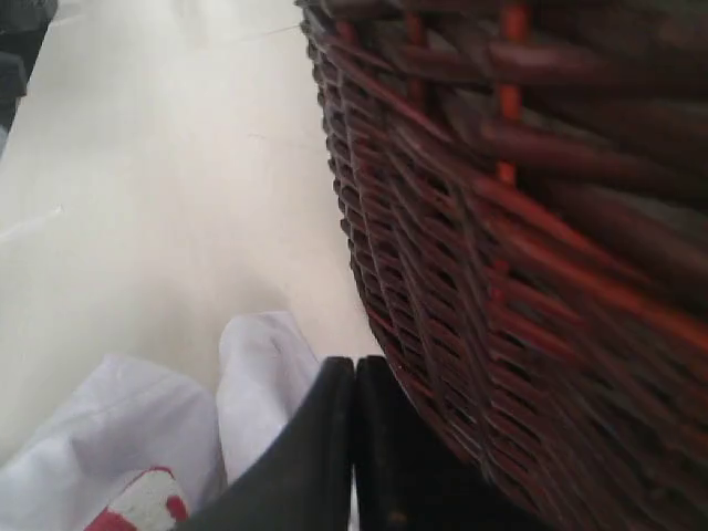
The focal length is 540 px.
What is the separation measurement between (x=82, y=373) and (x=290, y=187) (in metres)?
0.203

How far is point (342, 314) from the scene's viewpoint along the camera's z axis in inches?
13.55

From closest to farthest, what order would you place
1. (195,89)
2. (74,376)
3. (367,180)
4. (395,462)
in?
(395,462) → (367,180) → (74,376) → (195,89)

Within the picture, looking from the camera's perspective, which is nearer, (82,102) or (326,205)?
(326,205)

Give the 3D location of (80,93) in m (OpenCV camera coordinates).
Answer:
(-0.321, -0.177, 0.649)

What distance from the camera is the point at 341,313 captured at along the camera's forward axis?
345mm

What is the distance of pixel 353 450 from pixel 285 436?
0.059 ft

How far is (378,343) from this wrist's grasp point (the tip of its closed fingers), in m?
0.201

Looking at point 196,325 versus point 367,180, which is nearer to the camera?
point 367,180

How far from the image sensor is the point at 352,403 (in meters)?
0.096

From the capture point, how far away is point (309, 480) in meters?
0.071

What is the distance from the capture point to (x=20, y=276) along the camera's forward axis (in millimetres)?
421

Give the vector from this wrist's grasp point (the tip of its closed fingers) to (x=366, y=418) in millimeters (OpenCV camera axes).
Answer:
(1, -4, -29)

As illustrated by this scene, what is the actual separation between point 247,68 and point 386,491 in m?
0.617

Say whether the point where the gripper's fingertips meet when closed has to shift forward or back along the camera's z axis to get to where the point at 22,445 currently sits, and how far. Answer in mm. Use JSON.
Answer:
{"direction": "forward", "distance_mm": 191}

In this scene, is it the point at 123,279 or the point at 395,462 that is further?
the point at 123,279

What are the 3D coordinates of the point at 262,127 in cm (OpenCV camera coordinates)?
(-8.6, -11.2, 52.5)

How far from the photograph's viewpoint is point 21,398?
33.7cm

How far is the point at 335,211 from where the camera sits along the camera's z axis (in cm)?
42.0

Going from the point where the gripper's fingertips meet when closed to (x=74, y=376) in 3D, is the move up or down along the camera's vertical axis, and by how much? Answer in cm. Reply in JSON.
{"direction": "down", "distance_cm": 4.9}

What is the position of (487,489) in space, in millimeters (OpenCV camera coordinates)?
(17, 32, 70)

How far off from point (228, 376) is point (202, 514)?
0.741 feet

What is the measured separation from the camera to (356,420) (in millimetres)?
97

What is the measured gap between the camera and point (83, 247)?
0.435 m

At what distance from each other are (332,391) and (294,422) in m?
0.011

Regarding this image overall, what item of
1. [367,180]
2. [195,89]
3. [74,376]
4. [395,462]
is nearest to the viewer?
[395,462]

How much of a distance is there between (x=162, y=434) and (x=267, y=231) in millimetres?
187
